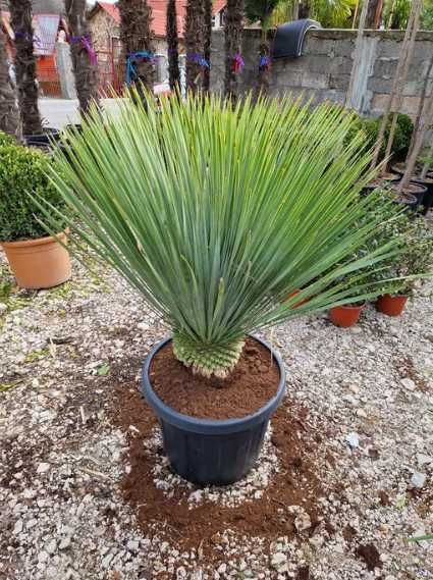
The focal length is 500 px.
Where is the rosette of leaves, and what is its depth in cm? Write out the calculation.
Location: (224, 214)
Endpoints: (53, 174), (395, 251)
Apparent size = sqrt((395 - 53)**2 + (251 - 174)**2) = 351 px
Actual size ~ 91.8 cm
Distance = focal length * actual size / apparent size = 500 * 91.8 / 351 = 130.8 cm
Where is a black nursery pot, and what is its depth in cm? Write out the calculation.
Location: (211, 436)
Endpoints: (161, 426), (262, 442)
Apparent size = sqrt((262 - 161)**2 + (442 - 426)**2) = 102 px
Actual size ~ 33.7 cm
Distance = focal length * actual size / apparent size = 500 * 33.7 / 102 = 165.2 cm
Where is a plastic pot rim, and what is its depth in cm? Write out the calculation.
Location: (210, 423)
Endpoints: (146, 400), (278, 404)
Apparent size = sqrt((278 - 146)**2 + (404 - 400)**2) = 132 px
Actual size ~ 40.8 cm
Distance = focal length * actual size / apparent size = 500 * 40.8 / 132 = 154.5 cm
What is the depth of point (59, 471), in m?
1.81
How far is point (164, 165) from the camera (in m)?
1.33
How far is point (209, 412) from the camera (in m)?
1.56
